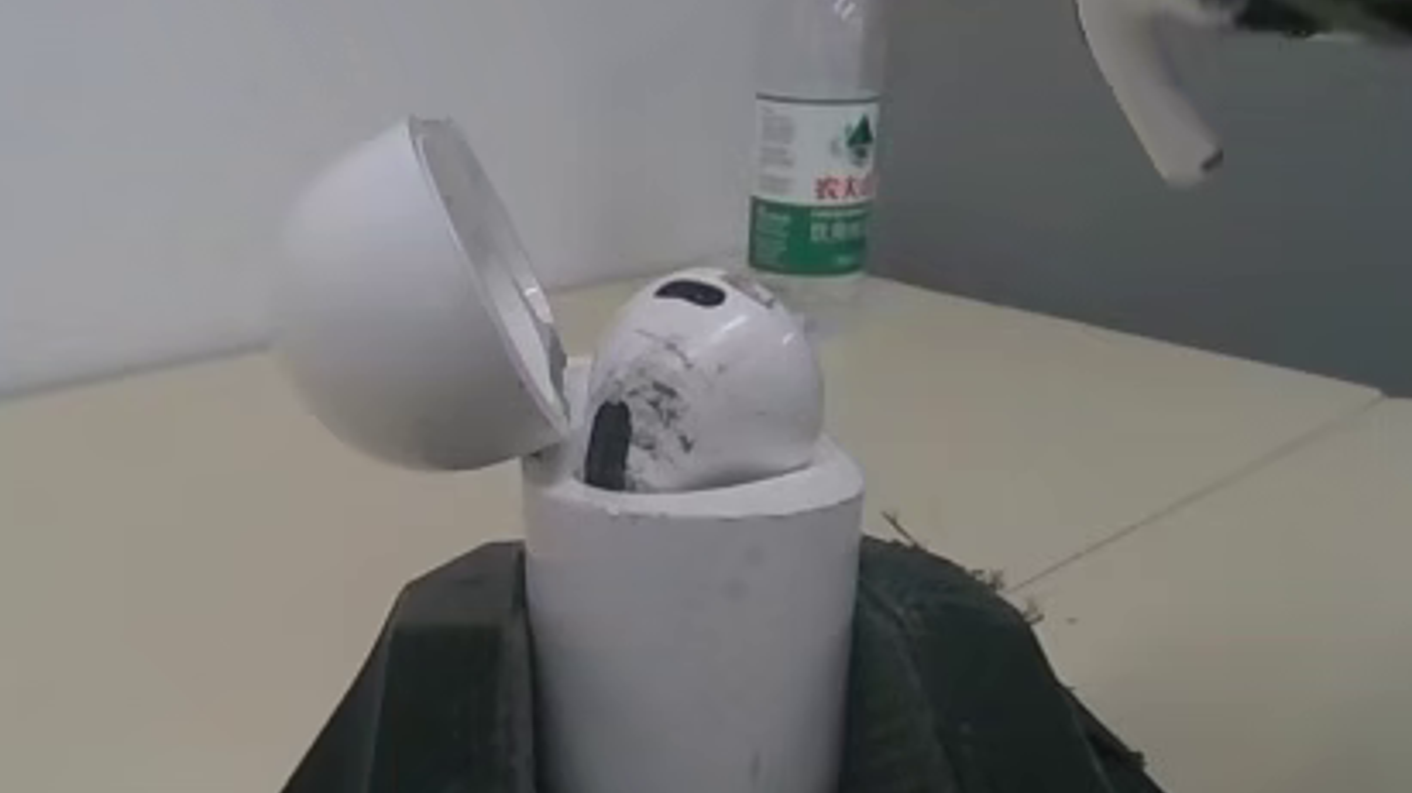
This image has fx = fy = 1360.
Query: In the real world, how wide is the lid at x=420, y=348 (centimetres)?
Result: Best guess: 1.5 centimetres.
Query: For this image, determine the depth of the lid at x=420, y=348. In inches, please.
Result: Estimated at 3.0 inches.
